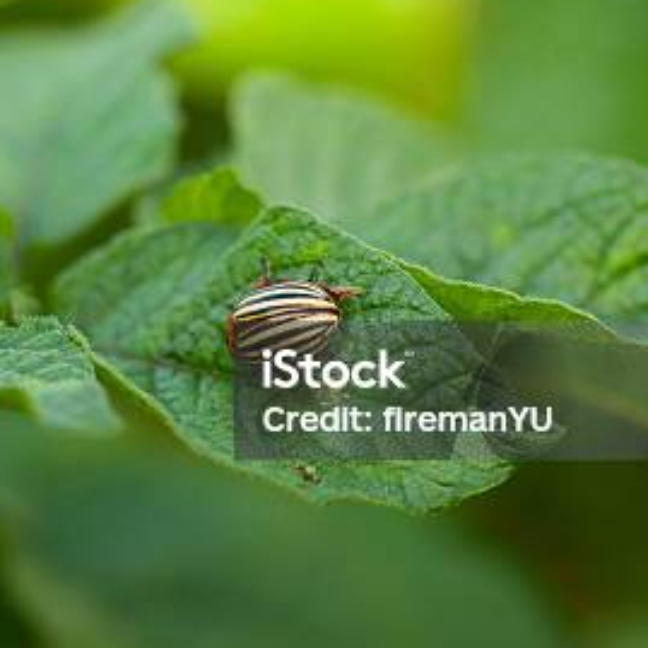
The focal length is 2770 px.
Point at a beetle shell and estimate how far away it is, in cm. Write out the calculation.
Location: (285, 319)
Edges: (225, 333), (352, 292)
Size in pixels = sqrt((352 - 225)^2 + (333 - 292)^2) = 133 px
Physical size ≈ 1.1 cm
Depth = focal length * physical size / size in pixels = 2770 * 1.1 / 133 = 22.9 cm
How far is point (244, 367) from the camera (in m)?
0.227
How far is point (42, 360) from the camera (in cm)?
21.0
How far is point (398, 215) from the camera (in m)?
0.260
